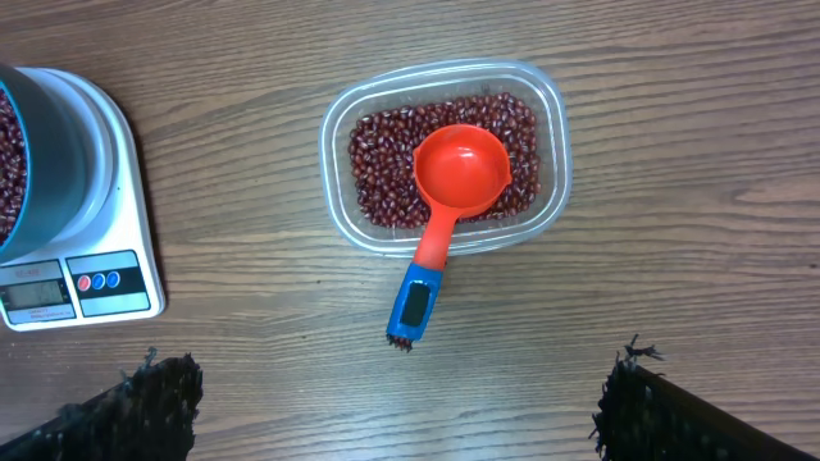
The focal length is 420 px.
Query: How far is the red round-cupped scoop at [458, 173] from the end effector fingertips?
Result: 204 mm.
